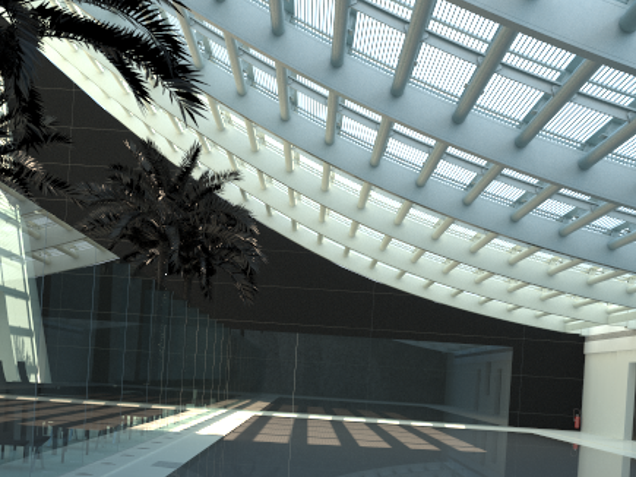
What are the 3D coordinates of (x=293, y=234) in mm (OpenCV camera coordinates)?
(-837, -84, 42804)

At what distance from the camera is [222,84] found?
24.7 meters

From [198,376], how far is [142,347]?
10.4 meters

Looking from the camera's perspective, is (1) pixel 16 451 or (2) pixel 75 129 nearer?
(1) pixel 16 451

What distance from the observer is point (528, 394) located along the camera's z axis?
42.8 m

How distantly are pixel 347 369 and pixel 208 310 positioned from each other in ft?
17.1

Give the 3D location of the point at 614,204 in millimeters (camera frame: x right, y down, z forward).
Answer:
(4266, -470, 18605)

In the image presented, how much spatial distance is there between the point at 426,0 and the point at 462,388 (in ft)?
94.4

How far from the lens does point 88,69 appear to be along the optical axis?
37147 mm

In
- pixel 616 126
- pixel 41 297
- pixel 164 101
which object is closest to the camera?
pixel 41 297

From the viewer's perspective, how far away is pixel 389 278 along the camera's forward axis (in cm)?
4266

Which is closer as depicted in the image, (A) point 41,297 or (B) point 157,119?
(A) point 41,297

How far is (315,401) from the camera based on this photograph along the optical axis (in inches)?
1630

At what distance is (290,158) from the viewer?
2886cm

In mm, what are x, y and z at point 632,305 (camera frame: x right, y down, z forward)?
(7457, 1607, 30450)

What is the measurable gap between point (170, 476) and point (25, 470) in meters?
3.32

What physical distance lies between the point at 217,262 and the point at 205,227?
8.02m

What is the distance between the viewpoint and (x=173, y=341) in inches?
947

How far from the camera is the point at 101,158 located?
143 ft

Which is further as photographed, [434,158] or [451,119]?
[434,158]

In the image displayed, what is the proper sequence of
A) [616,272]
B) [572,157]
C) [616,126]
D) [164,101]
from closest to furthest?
[616,126], [572,157], [616,272], [164,101]

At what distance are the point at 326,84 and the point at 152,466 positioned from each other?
6099 mm

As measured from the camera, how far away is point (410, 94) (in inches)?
731
